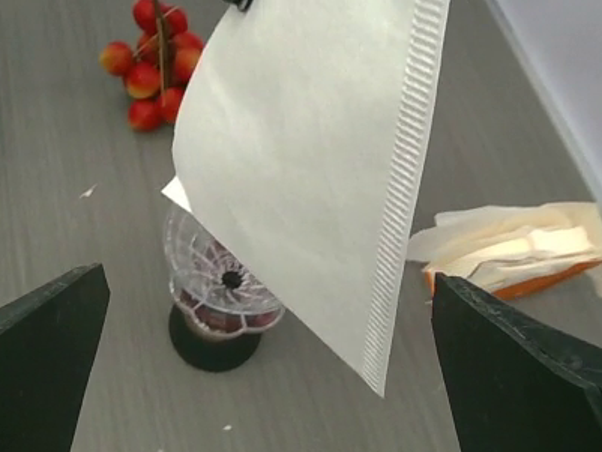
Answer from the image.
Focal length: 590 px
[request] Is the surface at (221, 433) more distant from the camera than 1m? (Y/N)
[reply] N
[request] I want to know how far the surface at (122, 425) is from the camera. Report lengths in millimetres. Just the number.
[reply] 516
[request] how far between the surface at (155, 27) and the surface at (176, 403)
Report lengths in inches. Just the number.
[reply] 14.9
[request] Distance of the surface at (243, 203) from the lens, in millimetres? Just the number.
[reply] 182
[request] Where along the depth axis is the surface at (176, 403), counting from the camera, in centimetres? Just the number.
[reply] 53.5
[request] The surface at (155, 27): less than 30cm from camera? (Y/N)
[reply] N
